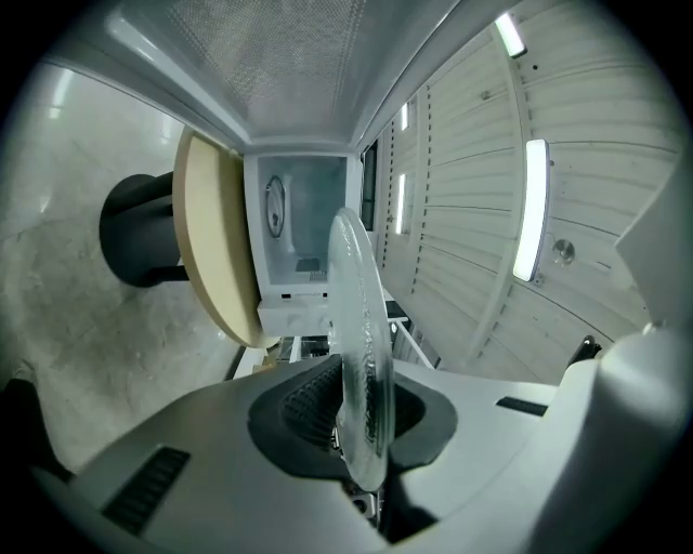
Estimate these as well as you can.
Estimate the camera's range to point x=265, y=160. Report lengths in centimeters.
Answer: Approx. 28.0 cm
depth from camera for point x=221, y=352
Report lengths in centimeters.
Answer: Approx. 124.2 cm
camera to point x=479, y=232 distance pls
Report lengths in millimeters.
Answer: Approx. 1843 mm
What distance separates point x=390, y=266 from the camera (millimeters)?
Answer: Approx. 4890 mm
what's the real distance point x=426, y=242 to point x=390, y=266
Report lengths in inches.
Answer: Approx. 73.3 in
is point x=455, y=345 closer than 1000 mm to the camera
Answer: No
